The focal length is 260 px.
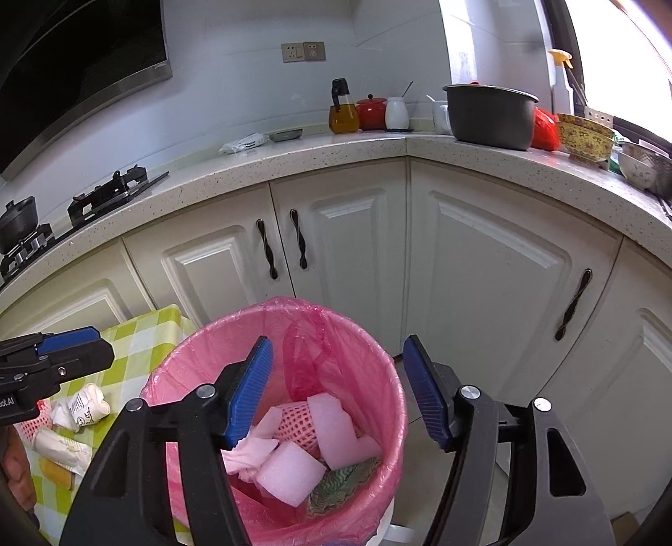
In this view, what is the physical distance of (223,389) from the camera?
0.079 meters

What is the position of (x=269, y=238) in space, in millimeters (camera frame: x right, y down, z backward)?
(-129, -74, -474)

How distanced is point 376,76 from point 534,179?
0.832 meters

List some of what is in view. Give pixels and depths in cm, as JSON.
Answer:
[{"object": "green checked cloth", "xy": [143, 340], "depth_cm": 34.0}, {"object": "pink bag", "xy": [202, 340], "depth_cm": 25.0}, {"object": "crumpled paper towel", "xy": [248, 456], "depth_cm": 23.2}, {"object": "white foam block", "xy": [290, 473], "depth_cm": 20.2}, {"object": "cluttered counter", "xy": [420, 145], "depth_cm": 42.7}]

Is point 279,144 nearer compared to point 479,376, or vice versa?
point 479,376

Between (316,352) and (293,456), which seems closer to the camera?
(293,456)

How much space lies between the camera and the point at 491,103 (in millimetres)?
284

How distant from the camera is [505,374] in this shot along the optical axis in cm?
42.3

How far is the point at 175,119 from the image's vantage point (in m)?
0.669

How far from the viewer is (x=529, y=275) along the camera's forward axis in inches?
12.81

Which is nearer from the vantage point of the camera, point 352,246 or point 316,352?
point 316,352

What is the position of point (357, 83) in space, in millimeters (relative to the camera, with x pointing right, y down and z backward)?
(83, -811, -861)

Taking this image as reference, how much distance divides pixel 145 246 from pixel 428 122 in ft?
2.561

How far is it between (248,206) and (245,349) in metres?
0.259

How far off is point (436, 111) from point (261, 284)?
56.6 cm

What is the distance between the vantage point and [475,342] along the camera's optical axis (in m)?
0.499

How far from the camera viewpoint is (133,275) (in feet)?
1.251

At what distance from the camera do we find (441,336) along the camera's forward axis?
62.5 cm
